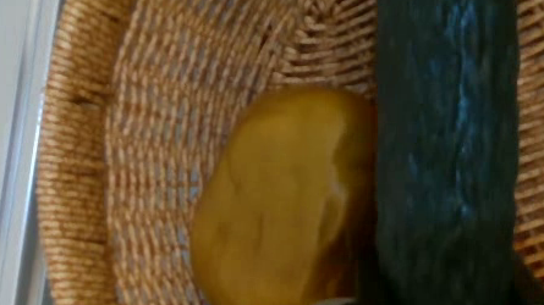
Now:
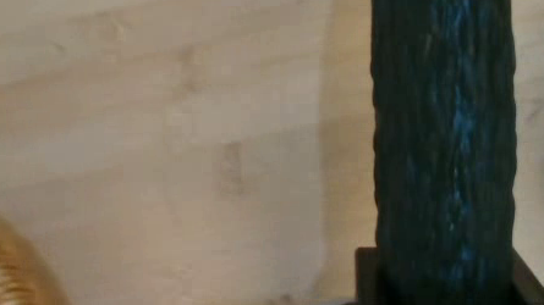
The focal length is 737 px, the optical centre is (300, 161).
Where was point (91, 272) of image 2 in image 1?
out of view
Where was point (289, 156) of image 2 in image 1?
out of view
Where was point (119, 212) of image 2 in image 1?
out of view
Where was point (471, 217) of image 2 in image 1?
moved
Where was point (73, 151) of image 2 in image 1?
out of view
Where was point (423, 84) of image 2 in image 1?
moved
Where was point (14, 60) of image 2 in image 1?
out of view
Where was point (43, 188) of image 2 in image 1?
out of view
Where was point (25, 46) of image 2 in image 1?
out of view
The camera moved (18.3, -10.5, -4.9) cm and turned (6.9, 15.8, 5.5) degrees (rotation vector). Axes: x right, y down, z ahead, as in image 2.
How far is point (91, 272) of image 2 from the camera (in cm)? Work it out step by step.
Match in image 1: out of view, so can't triangulate
Estimated depth ≈ 31.1 cm
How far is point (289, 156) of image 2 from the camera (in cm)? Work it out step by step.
Match in image 1: out of view, so can't triangulate
Estimated depth ≈ 30.8 cm
